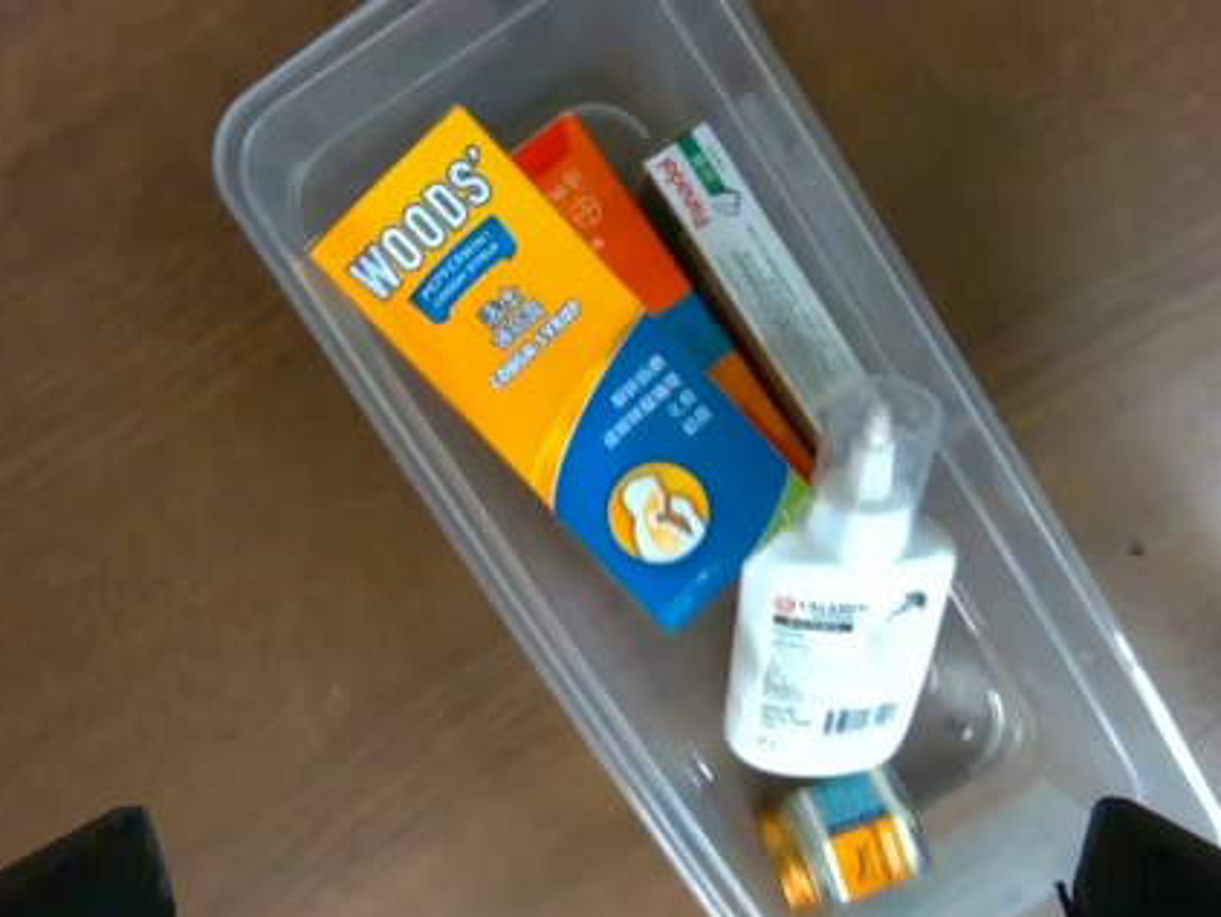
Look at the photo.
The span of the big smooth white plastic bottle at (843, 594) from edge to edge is 6 cm.
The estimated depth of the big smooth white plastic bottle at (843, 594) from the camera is 27 cm.
